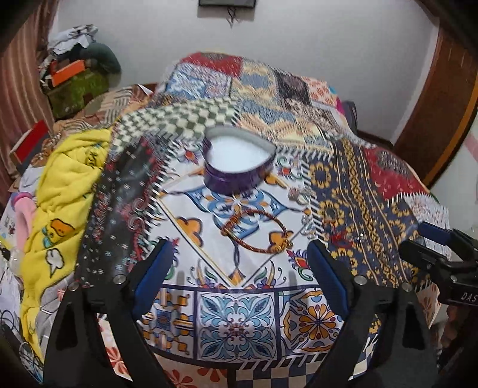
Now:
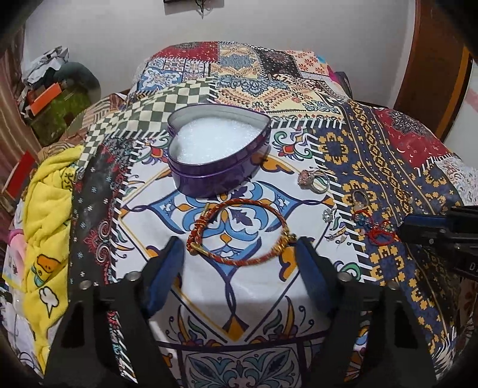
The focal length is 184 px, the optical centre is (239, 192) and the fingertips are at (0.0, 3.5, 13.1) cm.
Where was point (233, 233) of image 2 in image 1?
[241, 219]
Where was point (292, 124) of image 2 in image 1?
[292, 152]
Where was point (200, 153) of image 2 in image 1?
[226, 164]
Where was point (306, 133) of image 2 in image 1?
[301, 161]
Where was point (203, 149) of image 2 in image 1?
[228, 161]
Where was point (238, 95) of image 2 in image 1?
[256, 121]
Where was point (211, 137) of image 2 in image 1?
[234, 153]
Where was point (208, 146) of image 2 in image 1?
[231, 160]
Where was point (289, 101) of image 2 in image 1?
[293, 133]
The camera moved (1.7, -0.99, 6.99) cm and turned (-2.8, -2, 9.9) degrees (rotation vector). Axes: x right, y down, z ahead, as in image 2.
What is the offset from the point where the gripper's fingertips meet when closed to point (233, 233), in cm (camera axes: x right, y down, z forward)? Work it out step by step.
Match in image 1: (241, 219)
Lens distortion: small
With the camera's turn undone = (241, 219) rotated by (2.8, 2, -9.9) degrees = (251, 209)
Parallax in y = 209 - 233 = -24 px
Pixels from centre = 209 - 192 = 17 px
Depth = (focal length × move down - pixels from centre × move ahead) / parallax = (184 × (-0.99) - 17 × 6.99) / (-24) = (-182.16 - 118.83) / (-24) = -300.99 / (-24) = 12.5 cm
Right of the camera = (x - centre x) × depth / focal length = (233 - 239) × 12.5 / 184 = -0.4 cm
Down from the camera = (y - centre y) × depth / focal length = (233 - 192) × 12.5 / 184 = 2.8 cm
Offset = (right, down, depth) - fingertips = (-0.4, 2.8, 12.5) - (0.0, 3.5, 13.1) = (-0.4, -0.7, -0.6) cm
Would the fingertips close on that exact spot? yes
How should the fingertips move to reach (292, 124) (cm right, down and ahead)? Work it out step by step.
Match in image 1: (292, 152)
Lens distortion: small
With the camera's turn undone = (292, 152) rotated by (2.8, 2, -9.9) degrees = (291, 133)
Parallax in y = 133 - 124 = 9 px, too small to triangulate
Depth ≈ 19.9 cm
Right of the camera ≈ 6.1 cm
Down from the camera ≈ -8.0 cm
Offset = (right, down, depth) - fingertips = (6.1, -8.0, 19.9) - (0.0, 3.5, 13.1) = (6.1, -11.5, 6.8) cm
Would the fingertips close on that exact spot? no
